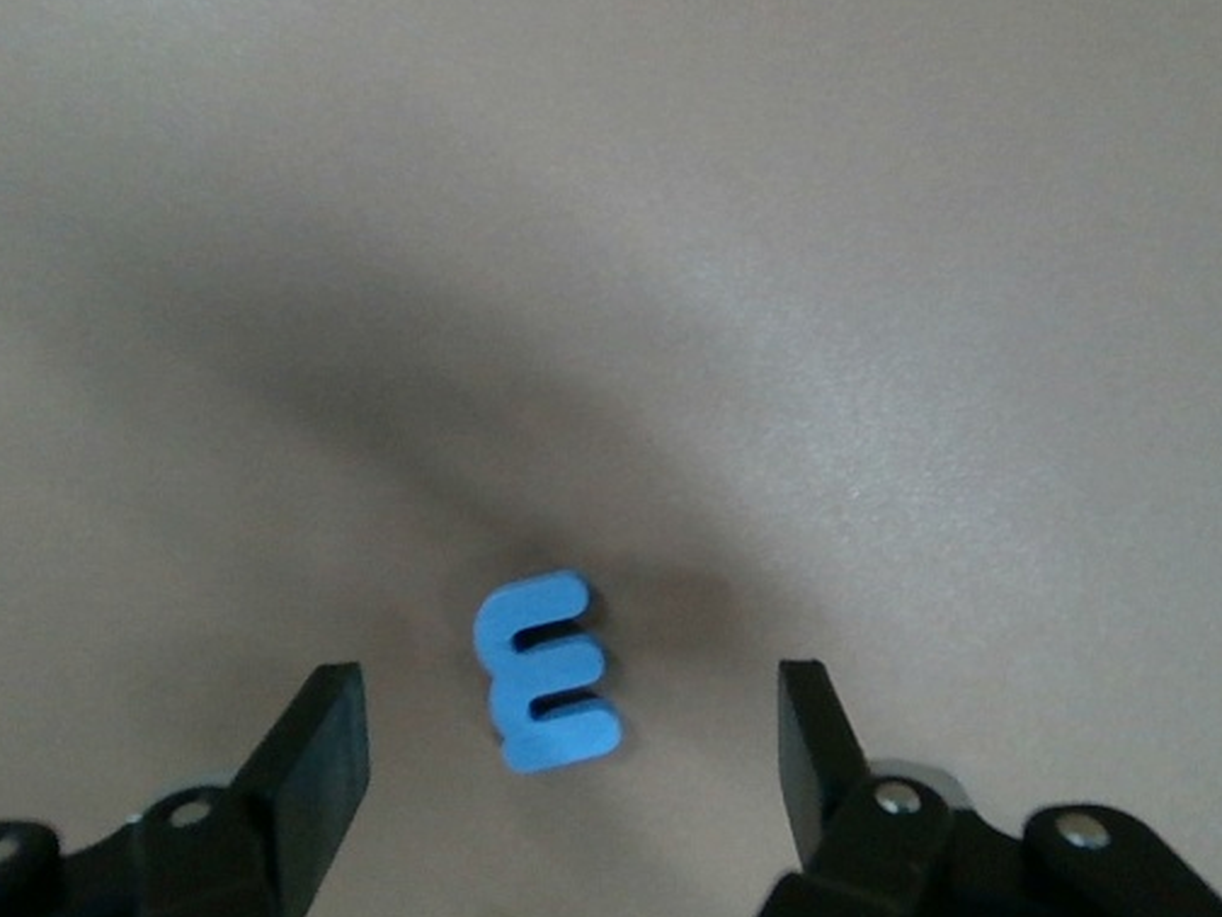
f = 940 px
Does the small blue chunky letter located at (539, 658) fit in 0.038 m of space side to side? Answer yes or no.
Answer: yes
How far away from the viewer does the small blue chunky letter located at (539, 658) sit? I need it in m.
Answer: 0.183
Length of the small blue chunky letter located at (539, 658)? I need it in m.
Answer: 0.036
